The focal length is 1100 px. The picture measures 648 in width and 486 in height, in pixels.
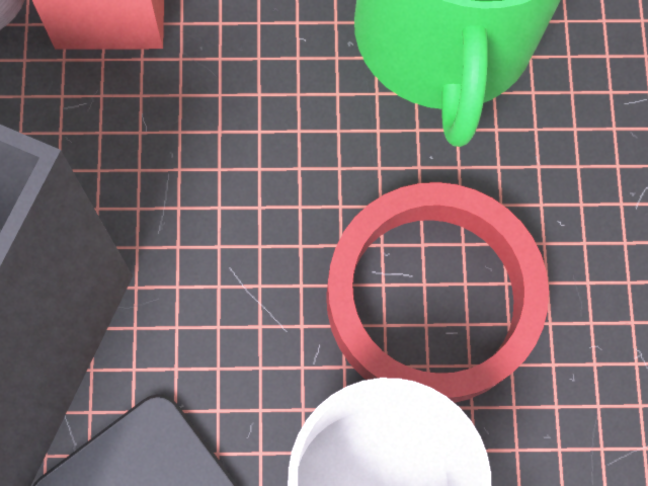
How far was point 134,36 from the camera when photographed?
0.524 metres

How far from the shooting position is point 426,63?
0.490 metres

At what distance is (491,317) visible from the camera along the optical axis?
20.00 inches

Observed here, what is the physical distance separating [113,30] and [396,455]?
236 millimetres

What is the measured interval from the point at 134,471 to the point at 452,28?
0.232 metres

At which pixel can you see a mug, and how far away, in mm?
(434, 46), 472 mm

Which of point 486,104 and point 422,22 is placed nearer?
point 422,22

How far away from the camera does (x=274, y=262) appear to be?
511mm

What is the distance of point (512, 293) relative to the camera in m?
0.511

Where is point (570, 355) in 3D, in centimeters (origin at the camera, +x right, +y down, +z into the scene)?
(11.2, 5.1, 50.5)

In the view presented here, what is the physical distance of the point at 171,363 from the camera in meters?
0.497

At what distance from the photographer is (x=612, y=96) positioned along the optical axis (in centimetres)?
53.9

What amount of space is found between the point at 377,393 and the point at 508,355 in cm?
8.0

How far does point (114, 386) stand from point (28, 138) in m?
0.179

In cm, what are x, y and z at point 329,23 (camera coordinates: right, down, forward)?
(0.3, -10.8, 54.4)

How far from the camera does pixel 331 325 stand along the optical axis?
49.8 cm

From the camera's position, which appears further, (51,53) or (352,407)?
(51,53)
